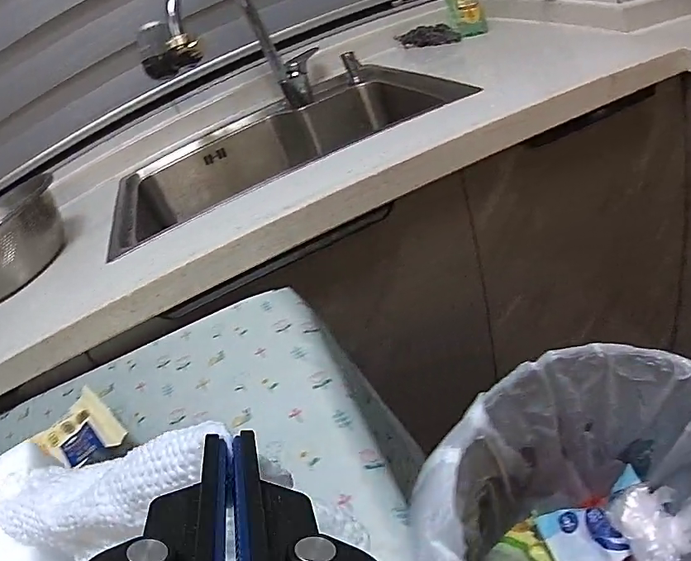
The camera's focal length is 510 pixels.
the surface at column 595, row 267 z-depth (cm):
79.8
depth separation the surface at column 650, row 515 to the surface at column 259, row 298 (cm):
25.5
range to the surface at column 357, row 400 (cm):
40.8
the surface at column 69, row 102 depth estimate (cm):
93.5
the surface at column 102, row 135 depth (cm):
99.5
the surface at column 259, row 298 ↔ the surface at column 102, row 135 distance (cm):
69.6
the surface at column 505, row 16 distance from lens (cm):
105.3
